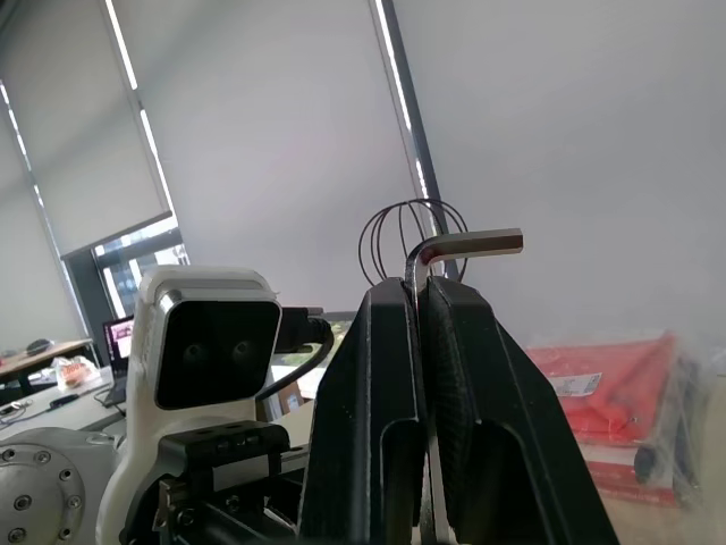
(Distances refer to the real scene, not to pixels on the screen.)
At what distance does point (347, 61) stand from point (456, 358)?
3.644 feet

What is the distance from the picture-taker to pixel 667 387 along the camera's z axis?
0.412 metres

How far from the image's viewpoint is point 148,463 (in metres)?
0.150

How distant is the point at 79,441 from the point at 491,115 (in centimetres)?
78.2

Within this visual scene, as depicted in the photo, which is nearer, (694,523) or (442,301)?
(442,301)

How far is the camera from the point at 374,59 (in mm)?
1004

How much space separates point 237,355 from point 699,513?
35.3 centimetres

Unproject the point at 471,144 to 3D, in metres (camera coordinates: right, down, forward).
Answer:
(0.206, -0.230, 0.836)

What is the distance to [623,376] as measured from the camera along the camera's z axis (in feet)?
1.399

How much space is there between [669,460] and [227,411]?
35.6 cm

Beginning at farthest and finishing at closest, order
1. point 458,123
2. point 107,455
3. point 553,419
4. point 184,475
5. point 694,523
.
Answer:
point 458,123 > point 694,523 > point 107,455 > point 184,475 > point 553,419

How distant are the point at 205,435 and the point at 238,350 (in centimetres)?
2.9

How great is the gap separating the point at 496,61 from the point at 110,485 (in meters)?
0.825

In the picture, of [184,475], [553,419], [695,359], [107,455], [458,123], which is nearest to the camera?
[553,419]

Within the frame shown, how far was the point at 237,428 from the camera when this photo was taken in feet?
0.508

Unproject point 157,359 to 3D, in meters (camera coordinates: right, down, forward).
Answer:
(-0.064, 0.028, 0.141)

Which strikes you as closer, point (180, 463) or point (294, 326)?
point (180, 463)

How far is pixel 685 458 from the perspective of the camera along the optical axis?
35.6 centimetres

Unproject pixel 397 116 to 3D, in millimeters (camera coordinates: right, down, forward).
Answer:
(83, -336, 993)

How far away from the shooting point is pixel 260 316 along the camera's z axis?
6.08 inches

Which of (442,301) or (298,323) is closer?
(442,301)

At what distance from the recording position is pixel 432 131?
34.99 inches

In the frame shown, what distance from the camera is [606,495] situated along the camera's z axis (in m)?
0.343
